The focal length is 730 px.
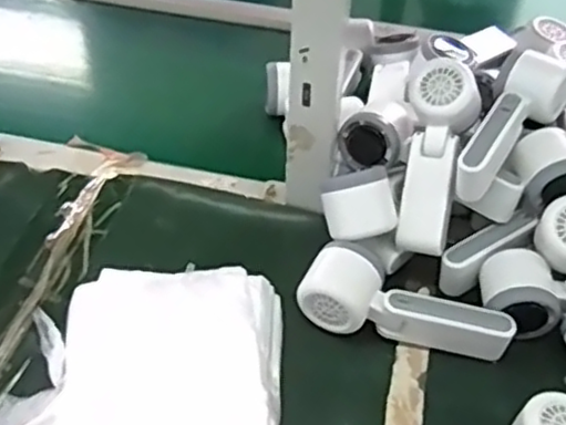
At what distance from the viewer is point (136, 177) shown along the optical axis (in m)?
0.701

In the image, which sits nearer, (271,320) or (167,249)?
(271,320)

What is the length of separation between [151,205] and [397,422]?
292 millimetres

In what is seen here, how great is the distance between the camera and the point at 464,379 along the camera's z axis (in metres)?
0.581

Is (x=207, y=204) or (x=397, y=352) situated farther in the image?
(x=207, y=204)

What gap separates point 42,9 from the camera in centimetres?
268.6

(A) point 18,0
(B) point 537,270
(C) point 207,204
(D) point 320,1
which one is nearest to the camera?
(D) point 320,1

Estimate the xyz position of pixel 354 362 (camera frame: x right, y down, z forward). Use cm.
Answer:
(5.7, 11.7, 57.9)

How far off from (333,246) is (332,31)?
0.572ft

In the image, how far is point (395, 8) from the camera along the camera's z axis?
1226 millimetres

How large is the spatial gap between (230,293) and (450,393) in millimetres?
187

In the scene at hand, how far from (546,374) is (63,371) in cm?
36.9

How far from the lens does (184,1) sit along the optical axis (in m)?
0.965

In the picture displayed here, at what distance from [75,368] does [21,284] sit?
13.5cm

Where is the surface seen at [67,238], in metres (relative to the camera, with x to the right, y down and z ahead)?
(-0.194, 0.022, 0.662)

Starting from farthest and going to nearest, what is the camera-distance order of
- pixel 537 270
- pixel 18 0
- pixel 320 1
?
pixel 18 0, pixel 537 270, pixel 320 1

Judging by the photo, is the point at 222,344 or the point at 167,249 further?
the point at 167,249

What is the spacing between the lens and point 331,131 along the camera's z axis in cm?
63.1

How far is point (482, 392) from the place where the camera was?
0.574 metres

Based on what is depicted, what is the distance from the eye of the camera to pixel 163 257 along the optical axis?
2.135ft

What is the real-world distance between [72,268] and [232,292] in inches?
6.07

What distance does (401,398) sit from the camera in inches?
22.14

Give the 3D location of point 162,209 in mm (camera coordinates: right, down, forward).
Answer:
(-111, -3, 673)
